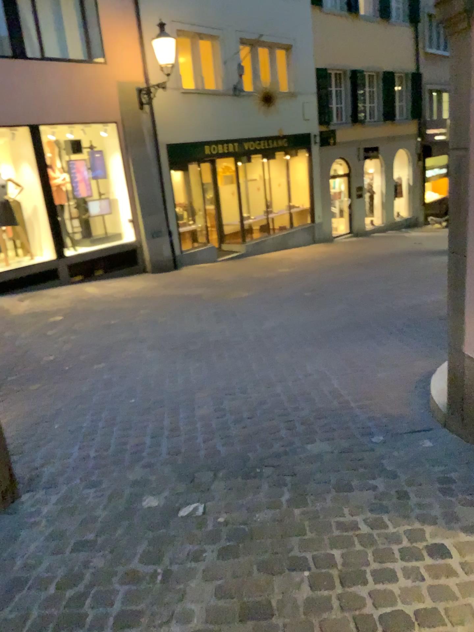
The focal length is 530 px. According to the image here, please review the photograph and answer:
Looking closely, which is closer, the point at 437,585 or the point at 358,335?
the point at 437,585

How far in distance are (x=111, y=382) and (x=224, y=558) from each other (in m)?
2.42

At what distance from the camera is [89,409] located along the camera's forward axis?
3750 mm

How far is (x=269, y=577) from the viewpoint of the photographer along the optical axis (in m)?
1.92

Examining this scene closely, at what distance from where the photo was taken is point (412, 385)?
12.2 ft

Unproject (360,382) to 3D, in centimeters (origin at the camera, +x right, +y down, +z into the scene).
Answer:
(91, 54, 386)

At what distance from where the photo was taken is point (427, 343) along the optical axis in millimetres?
4594

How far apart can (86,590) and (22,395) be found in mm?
2505

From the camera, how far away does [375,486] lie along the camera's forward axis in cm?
246

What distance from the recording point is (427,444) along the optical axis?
9.37ft

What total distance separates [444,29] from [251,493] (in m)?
2.33

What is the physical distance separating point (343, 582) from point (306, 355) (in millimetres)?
2735

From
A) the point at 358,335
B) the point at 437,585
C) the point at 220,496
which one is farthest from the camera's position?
the point at 358,335

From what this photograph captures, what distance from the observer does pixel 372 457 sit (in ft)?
9.06

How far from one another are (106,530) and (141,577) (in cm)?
40

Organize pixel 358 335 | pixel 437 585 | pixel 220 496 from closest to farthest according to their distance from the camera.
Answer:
pixel 437 585
pixel 220 496
pixel 358 335

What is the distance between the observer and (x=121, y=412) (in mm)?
3650

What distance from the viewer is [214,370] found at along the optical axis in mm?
4316

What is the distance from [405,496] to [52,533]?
1.58 m

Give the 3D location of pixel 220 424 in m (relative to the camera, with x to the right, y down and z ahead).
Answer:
(-0.10, 0.73, 3.34)

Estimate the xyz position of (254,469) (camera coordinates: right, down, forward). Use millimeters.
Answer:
(95, 830, 2744)
